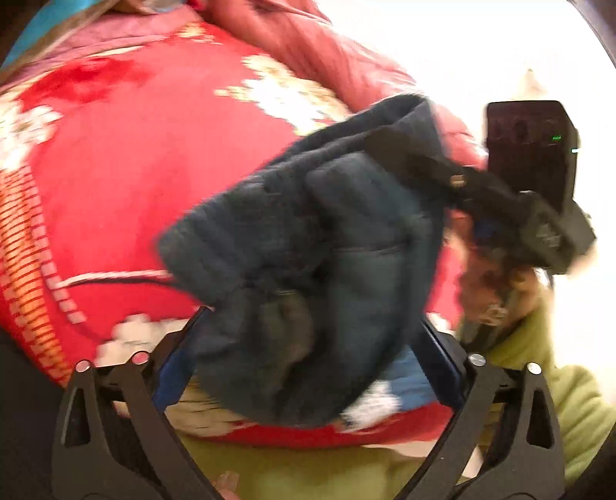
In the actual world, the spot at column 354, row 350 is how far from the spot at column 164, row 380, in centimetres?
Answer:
7.5 centimetres
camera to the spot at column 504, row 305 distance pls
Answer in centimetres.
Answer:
Roughly 12.5 centimetres from the viewpoint.
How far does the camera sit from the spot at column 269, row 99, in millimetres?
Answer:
Approximately 342 millimetres.
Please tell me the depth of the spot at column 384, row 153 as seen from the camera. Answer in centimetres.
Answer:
Roughly 8.3 centimetres.
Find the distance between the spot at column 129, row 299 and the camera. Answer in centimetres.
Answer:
I'd estimate 11.0 centimetres.
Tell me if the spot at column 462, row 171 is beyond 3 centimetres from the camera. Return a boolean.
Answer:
True
